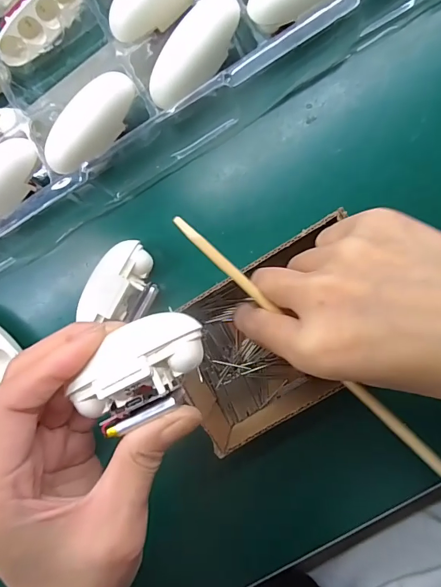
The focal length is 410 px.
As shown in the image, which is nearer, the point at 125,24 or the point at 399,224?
the point at 399,224

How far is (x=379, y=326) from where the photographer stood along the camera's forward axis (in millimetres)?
153

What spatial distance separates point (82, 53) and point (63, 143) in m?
0.08

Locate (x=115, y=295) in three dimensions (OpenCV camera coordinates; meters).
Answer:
(-0.062, 0.001, 0.240)

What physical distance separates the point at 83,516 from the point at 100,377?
2.10 inches

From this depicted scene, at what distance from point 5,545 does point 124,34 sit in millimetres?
251

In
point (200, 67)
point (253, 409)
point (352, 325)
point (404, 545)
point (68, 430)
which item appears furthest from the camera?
point (404, 545)

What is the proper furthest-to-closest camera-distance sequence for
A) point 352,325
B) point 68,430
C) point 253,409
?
point 253,409 → point 68,430 → point 352,325

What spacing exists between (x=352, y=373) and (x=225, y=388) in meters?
0.11

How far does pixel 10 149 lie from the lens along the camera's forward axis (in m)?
0.23

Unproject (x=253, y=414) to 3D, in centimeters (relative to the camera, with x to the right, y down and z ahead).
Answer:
(2.0, 7.3, 25.1)

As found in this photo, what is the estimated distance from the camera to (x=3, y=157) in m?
0.23

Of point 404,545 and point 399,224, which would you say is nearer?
point 399,224

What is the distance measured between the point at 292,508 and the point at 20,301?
23.5cm

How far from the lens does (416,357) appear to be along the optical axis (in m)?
0.15

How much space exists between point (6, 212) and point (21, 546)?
17.8 centimetres

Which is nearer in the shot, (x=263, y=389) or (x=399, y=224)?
(x=399, y=224)

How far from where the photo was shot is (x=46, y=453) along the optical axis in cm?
18.5

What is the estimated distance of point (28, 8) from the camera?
9.33 inches

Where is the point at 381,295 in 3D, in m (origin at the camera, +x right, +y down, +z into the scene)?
(0.061, 0.000, 0.155)

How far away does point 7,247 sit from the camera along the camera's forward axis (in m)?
0.27

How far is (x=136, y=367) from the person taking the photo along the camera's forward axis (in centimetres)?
16.2

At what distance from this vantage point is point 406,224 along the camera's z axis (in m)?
0.17
